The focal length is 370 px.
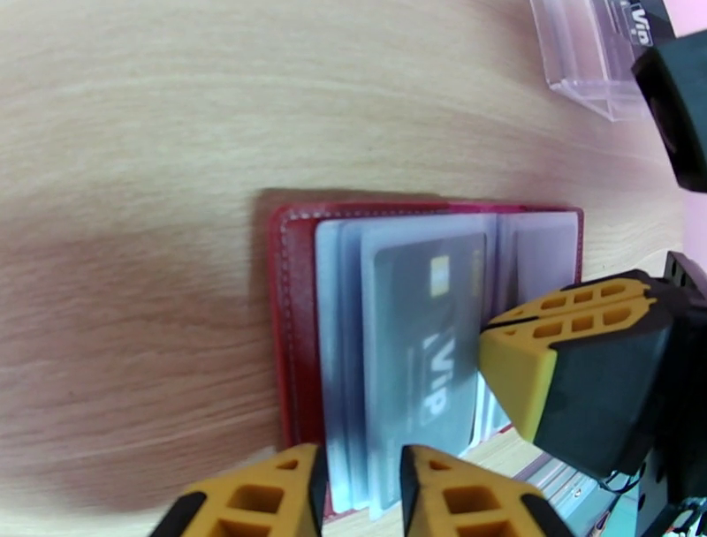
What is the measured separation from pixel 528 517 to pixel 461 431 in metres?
0.078

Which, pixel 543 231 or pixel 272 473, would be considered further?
pixel 543 231

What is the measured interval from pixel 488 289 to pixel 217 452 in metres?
0.102

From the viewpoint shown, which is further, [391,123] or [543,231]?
[543,231]

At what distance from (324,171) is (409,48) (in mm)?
53

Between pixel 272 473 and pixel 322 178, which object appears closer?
pixel 272 473

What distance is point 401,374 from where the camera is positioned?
10.4 cm

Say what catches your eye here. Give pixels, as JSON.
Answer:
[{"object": "tray card", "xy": [638, 22]}]

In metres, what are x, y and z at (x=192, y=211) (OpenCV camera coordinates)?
(-0.038, -0.015, 0.080)

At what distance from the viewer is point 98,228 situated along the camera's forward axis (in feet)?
0.225

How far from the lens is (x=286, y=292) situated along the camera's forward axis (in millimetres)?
93

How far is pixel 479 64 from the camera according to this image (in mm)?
118

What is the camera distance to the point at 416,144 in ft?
0.358

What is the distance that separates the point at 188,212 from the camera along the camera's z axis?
0.080m

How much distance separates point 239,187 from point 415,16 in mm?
83

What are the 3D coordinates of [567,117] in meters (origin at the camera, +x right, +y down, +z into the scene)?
(0.109, -0.081, 0.155)

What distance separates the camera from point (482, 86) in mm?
120

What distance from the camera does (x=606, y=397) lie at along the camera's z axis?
8.2 cm
